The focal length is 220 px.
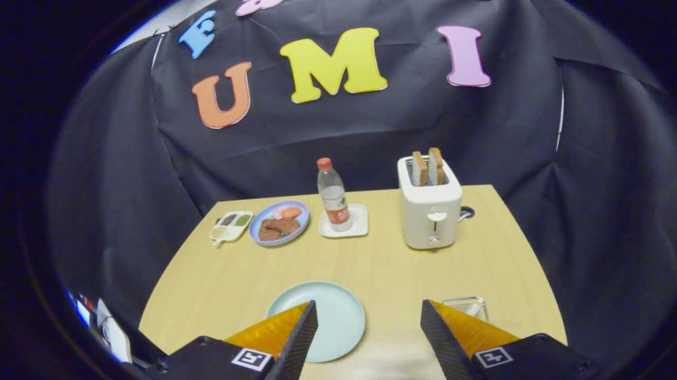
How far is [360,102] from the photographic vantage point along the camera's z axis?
70.2 centimetres

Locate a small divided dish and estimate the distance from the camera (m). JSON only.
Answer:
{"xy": [230, 226], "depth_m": 0.691}

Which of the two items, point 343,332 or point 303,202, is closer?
point 343,332

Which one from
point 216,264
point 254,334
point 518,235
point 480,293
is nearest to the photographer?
point 254,334

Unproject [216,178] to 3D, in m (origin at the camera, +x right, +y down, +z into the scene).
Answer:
(-0.601, -0.080, 0.956)

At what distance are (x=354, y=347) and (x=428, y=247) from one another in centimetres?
30.4

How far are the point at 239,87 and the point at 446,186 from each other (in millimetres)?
851

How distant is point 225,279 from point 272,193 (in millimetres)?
521

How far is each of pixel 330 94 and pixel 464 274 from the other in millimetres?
742

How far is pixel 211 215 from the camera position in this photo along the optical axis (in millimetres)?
826

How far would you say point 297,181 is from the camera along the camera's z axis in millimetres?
897

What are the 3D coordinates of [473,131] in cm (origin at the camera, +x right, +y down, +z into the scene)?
(47.8, -26.2, 66.3)

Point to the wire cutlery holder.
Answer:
(467, 304)

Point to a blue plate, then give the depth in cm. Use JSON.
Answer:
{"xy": [279, 223], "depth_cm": 63.7}

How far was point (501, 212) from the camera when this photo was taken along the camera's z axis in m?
0.520

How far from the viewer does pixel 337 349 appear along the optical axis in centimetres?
28.2

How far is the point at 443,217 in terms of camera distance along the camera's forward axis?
0.390 meters

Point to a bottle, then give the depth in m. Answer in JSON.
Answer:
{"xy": [334, 196], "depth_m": 0.524}

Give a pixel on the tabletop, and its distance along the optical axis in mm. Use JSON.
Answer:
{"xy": [392, 266], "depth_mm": 450}

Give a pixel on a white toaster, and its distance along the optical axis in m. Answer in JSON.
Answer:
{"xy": [430, 216], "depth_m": 0.400}

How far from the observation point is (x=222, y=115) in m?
0.791

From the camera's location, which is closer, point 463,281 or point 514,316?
point 514,316

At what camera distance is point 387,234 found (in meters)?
0.552
